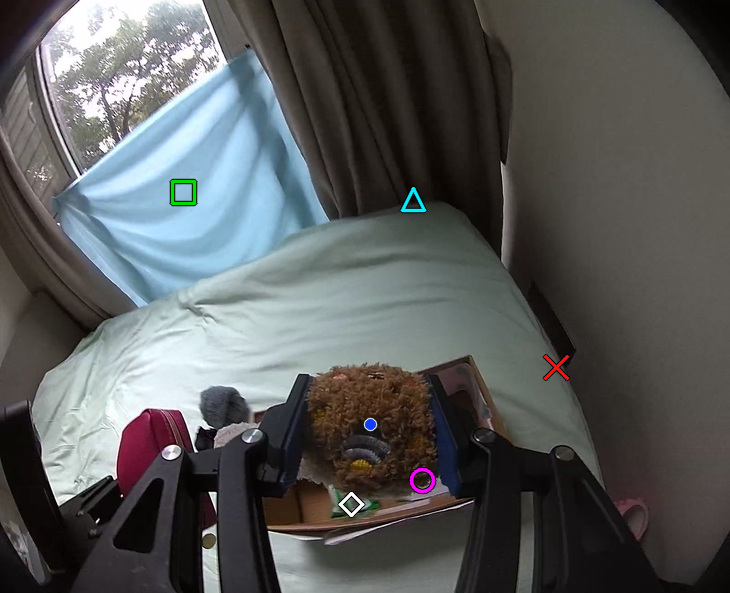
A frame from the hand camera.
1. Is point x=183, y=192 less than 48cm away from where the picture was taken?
no
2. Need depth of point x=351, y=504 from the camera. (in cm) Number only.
31.0
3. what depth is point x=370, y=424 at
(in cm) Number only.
9.5
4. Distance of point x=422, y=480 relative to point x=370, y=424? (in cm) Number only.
3.0
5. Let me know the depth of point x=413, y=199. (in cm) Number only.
78.3
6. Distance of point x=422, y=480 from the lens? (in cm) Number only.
8.9
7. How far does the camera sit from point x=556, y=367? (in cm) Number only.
36.2
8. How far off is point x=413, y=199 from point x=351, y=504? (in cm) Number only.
77.8
